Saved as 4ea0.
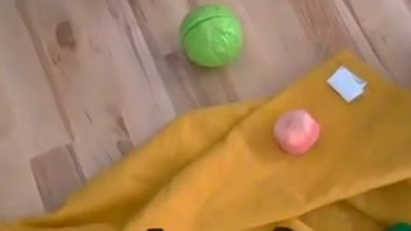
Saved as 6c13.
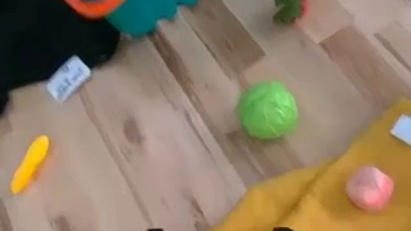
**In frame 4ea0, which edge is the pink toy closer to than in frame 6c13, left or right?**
Left

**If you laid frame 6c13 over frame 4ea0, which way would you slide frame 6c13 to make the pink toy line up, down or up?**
Up

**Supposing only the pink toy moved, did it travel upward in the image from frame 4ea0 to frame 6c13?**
No

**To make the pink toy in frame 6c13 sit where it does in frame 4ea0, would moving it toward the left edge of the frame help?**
Yes

